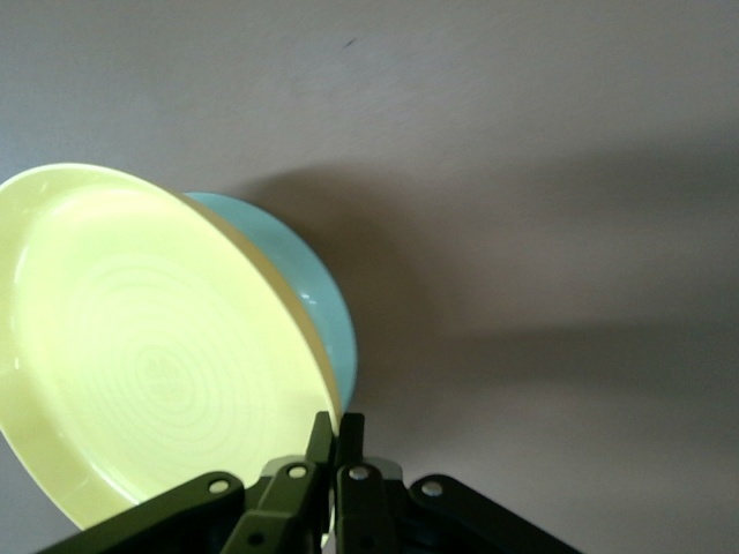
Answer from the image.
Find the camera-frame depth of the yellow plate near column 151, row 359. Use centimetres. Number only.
18.7
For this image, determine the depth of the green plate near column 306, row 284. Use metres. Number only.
0.236
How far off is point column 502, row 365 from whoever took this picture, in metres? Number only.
0.225
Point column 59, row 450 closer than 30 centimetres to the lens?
yes
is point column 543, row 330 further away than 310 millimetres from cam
no
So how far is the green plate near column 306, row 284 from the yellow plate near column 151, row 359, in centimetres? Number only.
8.2
